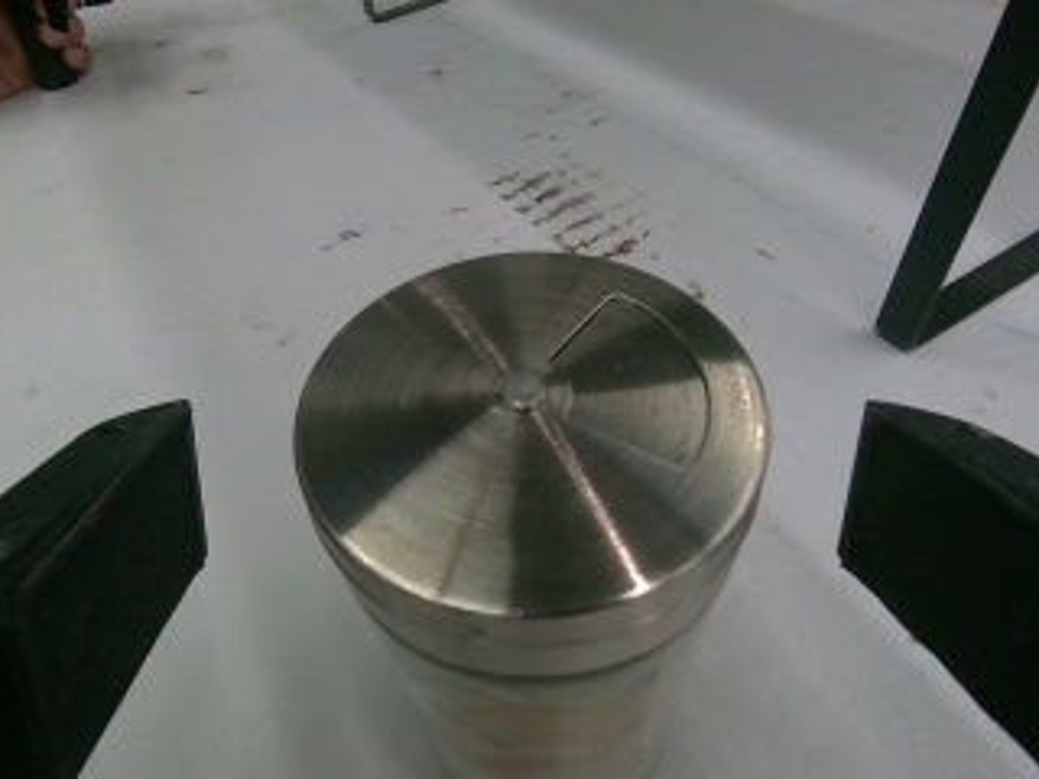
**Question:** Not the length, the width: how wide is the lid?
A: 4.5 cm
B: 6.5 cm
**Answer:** A

